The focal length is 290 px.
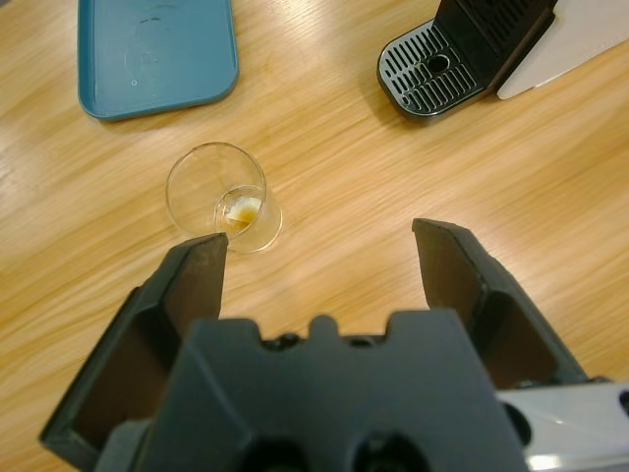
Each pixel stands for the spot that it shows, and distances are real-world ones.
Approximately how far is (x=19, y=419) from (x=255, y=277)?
0.901 ft

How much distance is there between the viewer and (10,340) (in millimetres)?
282

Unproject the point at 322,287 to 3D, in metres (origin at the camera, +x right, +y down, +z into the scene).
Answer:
(0.002, 0.031, 0.273)

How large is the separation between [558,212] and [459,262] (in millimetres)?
256

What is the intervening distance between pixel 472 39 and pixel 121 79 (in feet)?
1.128

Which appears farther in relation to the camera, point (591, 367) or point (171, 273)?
point (591, 367)

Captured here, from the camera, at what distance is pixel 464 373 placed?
48 mm

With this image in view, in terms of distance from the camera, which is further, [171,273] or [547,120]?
[547,120]

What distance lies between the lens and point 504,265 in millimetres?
266

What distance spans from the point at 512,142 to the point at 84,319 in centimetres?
44.7

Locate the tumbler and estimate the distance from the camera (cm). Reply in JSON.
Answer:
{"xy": [221, 197], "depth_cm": 28.7}

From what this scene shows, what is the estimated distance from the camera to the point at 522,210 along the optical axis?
271mm

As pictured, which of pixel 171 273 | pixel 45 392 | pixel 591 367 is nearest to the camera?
pixel 171 273

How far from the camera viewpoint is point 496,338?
80mm

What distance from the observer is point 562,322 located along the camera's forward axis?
0.258 m

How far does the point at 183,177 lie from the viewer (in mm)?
211

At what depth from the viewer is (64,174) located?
29.8 centimetres

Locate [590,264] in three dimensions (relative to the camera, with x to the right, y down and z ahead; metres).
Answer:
(0.245, 0.008, 0.262)
